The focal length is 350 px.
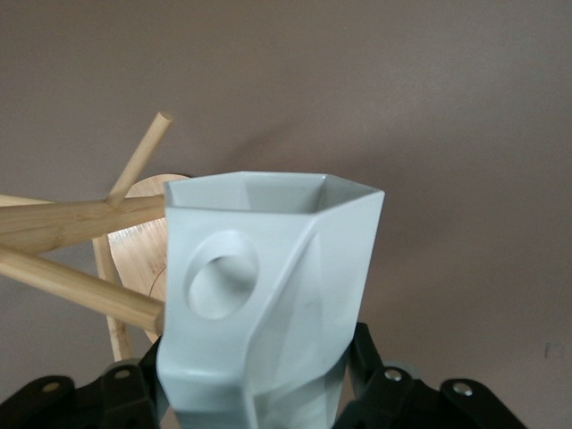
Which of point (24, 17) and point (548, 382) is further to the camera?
point (548, 382)

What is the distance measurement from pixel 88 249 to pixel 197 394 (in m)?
0.338

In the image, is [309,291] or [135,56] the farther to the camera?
[135,56]

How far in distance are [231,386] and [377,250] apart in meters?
0.327

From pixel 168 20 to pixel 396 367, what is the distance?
1.274 feet

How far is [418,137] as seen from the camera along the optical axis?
39.0 centimetres

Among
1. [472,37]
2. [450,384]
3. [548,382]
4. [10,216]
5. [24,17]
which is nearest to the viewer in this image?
[450,384]

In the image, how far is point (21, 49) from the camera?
34.9cm

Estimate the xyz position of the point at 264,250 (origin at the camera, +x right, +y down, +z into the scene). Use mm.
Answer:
(-7, 9, 101)

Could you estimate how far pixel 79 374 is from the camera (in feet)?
1.256

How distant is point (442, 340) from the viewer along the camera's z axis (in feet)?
1.359

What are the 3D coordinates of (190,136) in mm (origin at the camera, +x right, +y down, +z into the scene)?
(-105, -88, 370)

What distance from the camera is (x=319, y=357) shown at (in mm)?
126

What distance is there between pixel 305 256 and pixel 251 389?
0.041 m

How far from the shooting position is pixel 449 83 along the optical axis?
388mm

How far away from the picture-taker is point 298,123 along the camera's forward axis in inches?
14.89

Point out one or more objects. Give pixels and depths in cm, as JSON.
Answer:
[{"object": "pegs", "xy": [80, 287], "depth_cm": 10.9}]

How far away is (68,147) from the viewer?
36.1 cm
